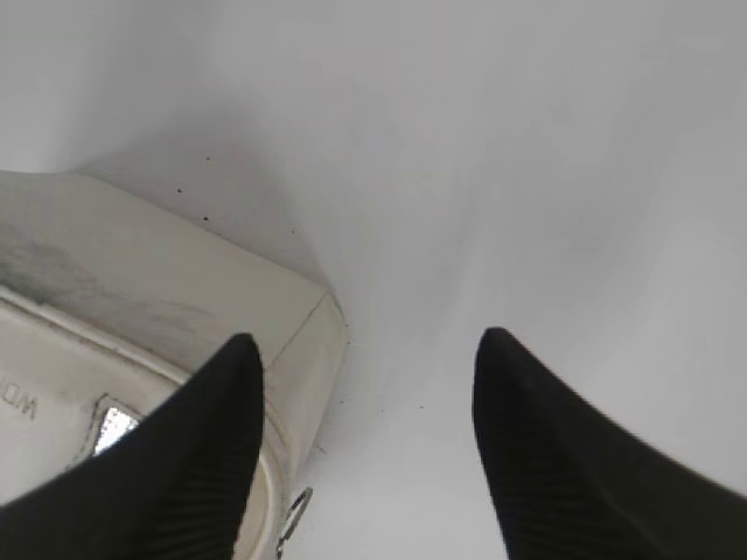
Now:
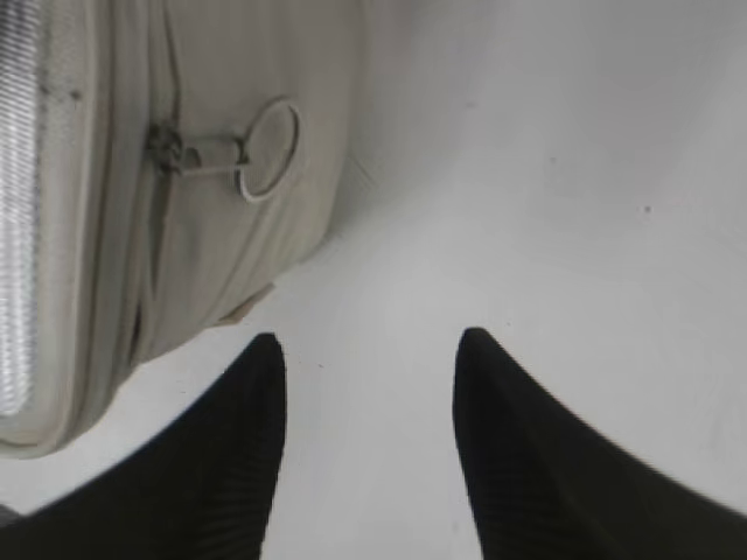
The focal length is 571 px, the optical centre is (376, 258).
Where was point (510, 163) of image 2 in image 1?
[450, 438]
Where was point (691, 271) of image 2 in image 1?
hidden
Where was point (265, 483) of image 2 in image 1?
on the gripper
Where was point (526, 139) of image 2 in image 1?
[462, 422]
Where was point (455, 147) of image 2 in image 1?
[408, 422]
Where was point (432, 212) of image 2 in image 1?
[387, 470]
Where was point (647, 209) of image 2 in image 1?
hidden
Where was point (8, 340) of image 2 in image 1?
out of view
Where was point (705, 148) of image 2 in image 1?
hidden
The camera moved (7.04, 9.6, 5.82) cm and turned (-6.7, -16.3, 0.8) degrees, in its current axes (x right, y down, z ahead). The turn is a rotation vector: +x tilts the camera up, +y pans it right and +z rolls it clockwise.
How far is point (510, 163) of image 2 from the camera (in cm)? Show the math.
Match in image 1: (450, 438)
Lens distortion: small
Corrected for the turn = (450, 438) rotated by (6.7, 16.3, -0.8) degrees = (624, 376)
Parallax in y = 376 - 163 = 213 px
Pixels from centre = 376 - 258 = 118 px
Depth = (focal length × move down - pixels from centre × move ahead) / parallax = (571 × 9.6 - 118 × 5.82) / 213 = (5481.6 - 686.76) / 213 = 4794.84 / 213 = 22.5 cm
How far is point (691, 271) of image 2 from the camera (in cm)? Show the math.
Match in image 1: hidden, so can't triangulate
Depth ≈ 21.2 cm
